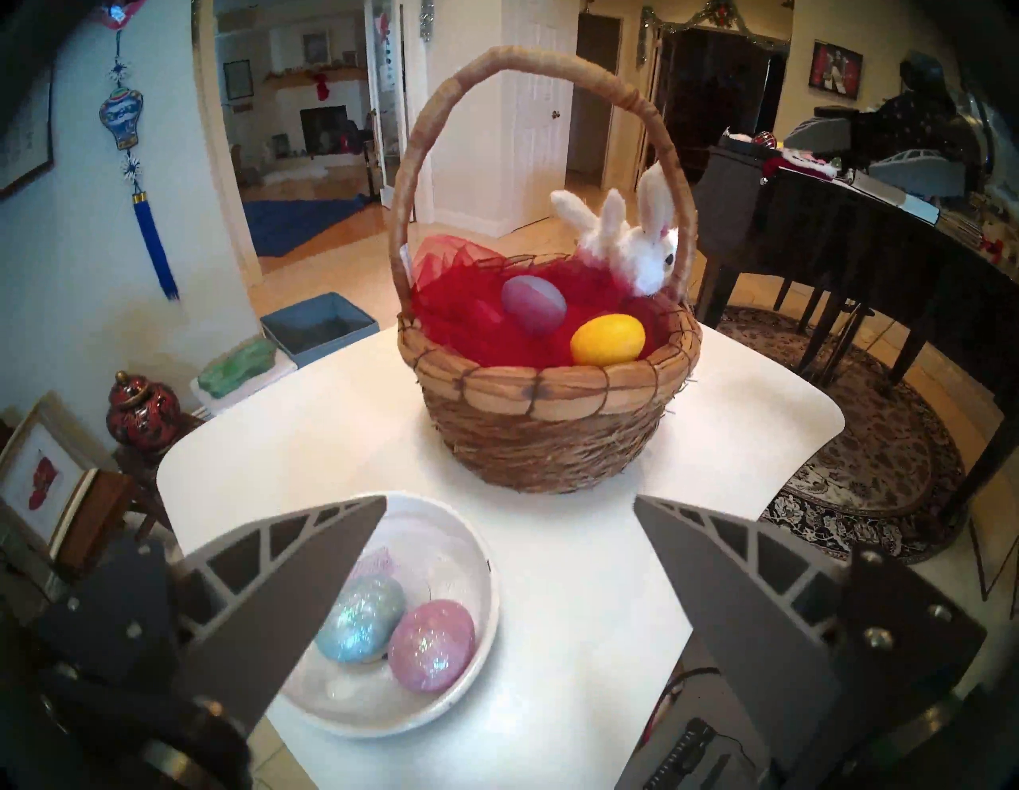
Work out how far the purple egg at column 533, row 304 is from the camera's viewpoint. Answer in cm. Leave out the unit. 27.0
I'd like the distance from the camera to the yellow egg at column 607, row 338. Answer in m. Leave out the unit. 0.254
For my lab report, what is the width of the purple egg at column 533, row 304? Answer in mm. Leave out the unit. 50
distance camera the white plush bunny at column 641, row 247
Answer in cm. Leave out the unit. 30.8
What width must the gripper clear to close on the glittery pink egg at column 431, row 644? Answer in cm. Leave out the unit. 4.0
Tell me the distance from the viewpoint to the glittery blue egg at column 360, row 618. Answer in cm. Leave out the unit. 18.7
